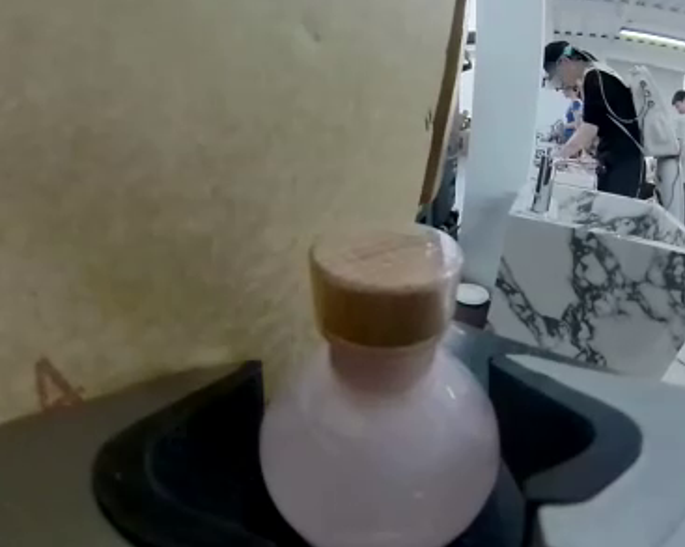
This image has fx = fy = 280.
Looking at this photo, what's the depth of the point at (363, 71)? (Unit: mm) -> 94 millimetres
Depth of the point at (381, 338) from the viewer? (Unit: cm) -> 6.3 centimetres
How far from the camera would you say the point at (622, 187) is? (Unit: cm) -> 92.3 centimetres
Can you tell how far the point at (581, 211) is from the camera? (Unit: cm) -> 69.6 centimetres
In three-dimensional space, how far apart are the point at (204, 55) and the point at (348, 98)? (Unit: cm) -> 6.0 centimetres
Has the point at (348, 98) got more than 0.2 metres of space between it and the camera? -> No
